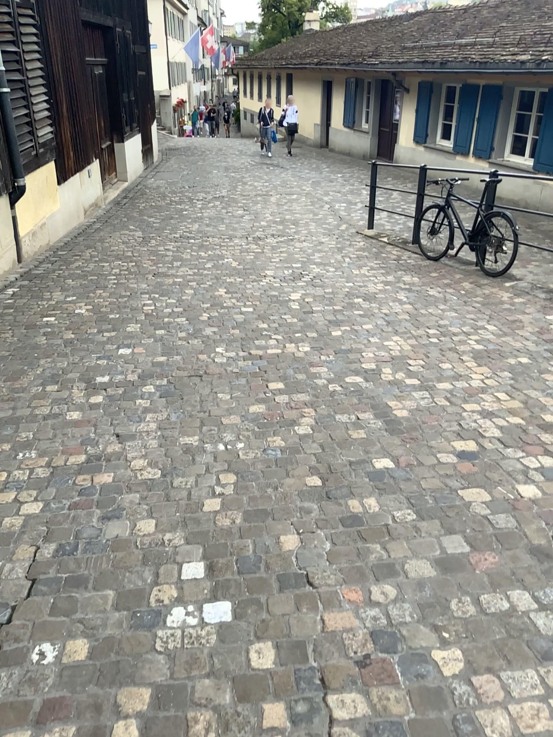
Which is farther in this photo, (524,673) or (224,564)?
(224,564)

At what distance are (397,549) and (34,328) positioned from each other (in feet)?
11.6

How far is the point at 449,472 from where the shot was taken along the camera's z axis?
269cm

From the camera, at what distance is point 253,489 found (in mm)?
2598

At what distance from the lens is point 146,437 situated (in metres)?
3.07

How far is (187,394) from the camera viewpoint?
356cm

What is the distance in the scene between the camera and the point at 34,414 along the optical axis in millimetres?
3332

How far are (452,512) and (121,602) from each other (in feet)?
4.19

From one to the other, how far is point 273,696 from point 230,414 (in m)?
1.80

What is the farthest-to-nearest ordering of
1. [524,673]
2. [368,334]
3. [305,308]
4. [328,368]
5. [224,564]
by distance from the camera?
[305,308], [368,334], [328,368], [224,564], [524,673]

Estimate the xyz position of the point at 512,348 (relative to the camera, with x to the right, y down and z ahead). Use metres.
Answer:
(1.60, -0.08, 4.13)

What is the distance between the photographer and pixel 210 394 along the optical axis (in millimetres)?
3551

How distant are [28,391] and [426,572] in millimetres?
2560

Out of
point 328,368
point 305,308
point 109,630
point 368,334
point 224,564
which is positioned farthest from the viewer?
point 305,308

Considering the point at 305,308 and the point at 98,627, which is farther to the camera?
the point at 305,308

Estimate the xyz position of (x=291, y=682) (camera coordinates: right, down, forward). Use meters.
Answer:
(0.04, 0.88, 1.67)

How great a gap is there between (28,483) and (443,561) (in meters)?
1.76

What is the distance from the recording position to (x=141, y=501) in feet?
8.30

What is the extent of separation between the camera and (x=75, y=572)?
210cm

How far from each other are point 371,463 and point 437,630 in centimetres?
102

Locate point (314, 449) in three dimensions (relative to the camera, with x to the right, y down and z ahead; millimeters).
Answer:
(185, 425, 2928)

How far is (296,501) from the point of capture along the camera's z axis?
2.51m
